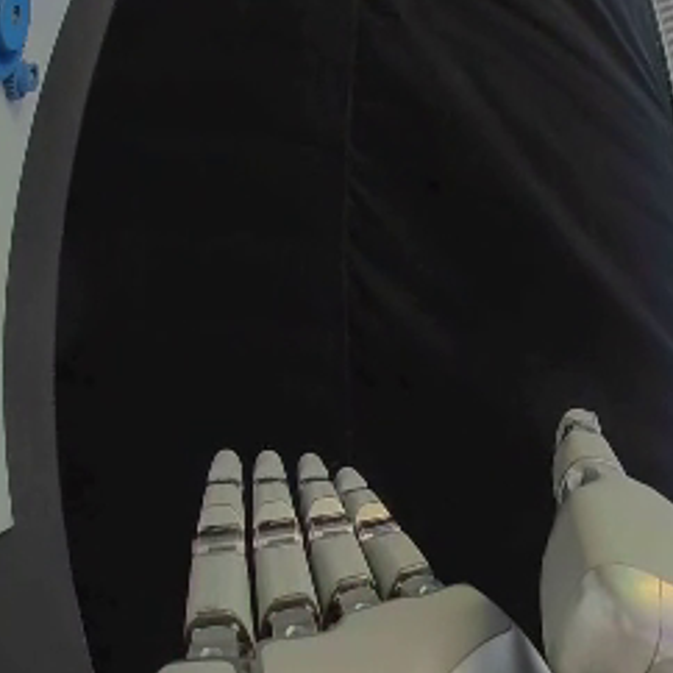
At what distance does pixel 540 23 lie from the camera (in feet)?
2.599

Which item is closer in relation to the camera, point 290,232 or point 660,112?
point 290,232

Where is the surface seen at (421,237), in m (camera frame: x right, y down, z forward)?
(0.145, -0.141, 0.642)

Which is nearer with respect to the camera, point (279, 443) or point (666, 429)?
point (279, 443)

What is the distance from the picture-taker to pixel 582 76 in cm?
81.5

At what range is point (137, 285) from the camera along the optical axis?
52.3cm

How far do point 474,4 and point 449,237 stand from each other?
1.687 ft

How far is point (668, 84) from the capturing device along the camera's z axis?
3.223 feet

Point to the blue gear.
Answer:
(1, 12)

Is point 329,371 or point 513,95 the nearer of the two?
point 329,371

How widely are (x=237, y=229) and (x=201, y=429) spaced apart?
237 millimetres

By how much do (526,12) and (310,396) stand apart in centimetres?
95.1

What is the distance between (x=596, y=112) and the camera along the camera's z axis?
815 mm

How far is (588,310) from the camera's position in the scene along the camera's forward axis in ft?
2.413

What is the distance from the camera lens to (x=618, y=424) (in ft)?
2.418

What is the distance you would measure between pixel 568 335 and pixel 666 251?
0.573 meters

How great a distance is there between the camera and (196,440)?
1.711ft

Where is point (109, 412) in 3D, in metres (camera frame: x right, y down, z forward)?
(-0.325, 0.077, 0.494)
